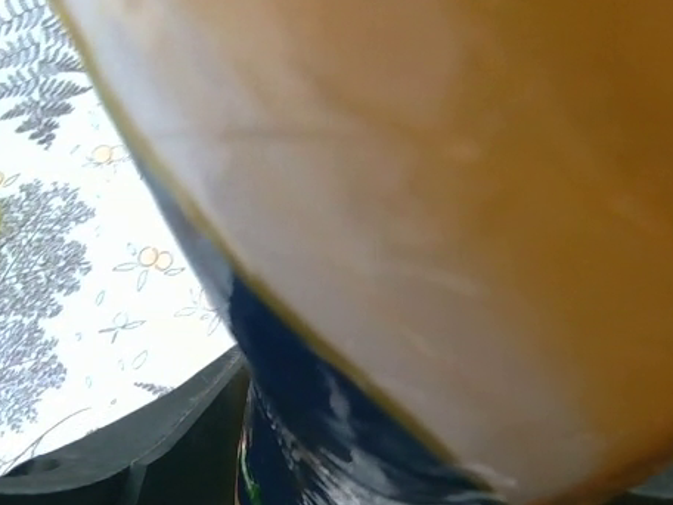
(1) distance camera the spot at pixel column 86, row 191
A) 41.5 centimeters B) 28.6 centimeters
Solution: B
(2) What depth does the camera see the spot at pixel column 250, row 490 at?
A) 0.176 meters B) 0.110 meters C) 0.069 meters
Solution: B
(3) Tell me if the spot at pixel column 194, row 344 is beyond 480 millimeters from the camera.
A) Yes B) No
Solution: B
